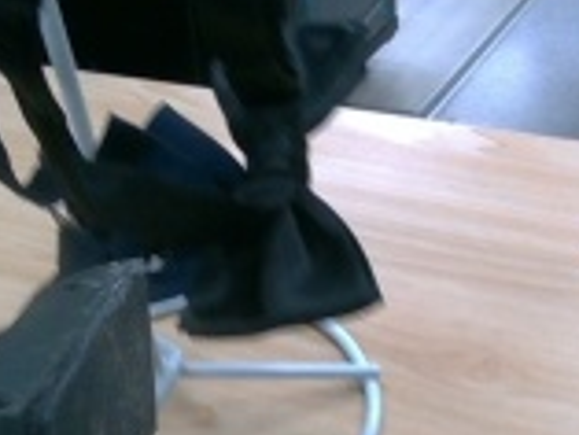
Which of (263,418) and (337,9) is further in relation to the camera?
(337,9)

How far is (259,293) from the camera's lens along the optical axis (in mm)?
200

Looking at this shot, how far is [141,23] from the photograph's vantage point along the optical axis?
1.503m

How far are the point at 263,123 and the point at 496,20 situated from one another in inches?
87.37

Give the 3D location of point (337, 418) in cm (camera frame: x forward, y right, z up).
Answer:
(29.1, 1.8, -7.4)

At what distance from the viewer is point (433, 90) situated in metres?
1.958

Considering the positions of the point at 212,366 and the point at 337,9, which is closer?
the point at 212,366

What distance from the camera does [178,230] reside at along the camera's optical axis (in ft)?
0.664

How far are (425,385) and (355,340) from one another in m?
0.035

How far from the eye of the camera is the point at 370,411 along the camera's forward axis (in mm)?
287

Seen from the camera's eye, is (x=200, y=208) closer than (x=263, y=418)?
Yes

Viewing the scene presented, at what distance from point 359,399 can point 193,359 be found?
72 mm

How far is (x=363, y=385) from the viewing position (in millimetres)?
300

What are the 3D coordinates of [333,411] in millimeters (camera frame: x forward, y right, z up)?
(295, 17, -72)

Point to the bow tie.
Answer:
[259,245]

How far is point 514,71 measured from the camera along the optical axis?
1993 mm

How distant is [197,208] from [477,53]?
2.016 m

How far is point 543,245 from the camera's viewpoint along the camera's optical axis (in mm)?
363
